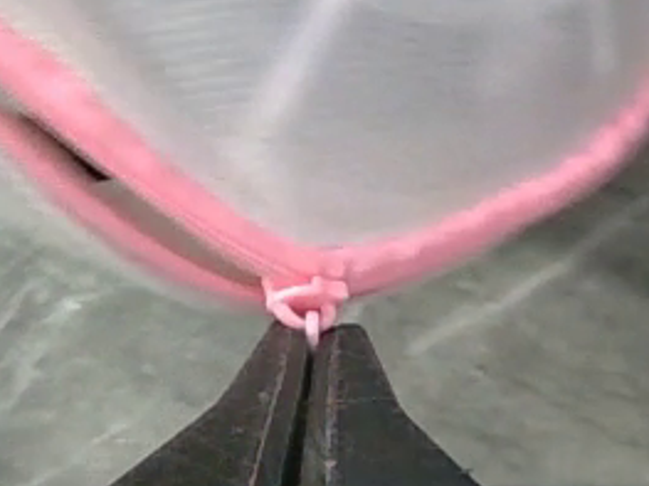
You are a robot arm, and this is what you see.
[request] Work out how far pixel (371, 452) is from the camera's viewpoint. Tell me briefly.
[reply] It's 95 millimeters away.
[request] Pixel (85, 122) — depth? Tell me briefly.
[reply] 139 millimeters.
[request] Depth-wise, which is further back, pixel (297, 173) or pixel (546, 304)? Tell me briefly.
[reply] Pixel (546, 304), it's more distant.
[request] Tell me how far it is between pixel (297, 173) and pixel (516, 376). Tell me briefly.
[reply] Just about 110 millimeters.
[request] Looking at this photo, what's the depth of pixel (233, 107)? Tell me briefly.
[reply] Approximately 143 millimeters.
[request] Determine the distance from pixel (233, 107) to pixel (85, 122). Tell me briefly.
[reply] Around 19 millimeters, point to point.
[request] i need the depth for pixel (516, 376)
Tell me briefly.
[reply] 238 millimeters, roughly.
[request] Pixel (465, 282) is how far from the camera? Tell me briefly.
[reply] The depth is 245 millimeters.
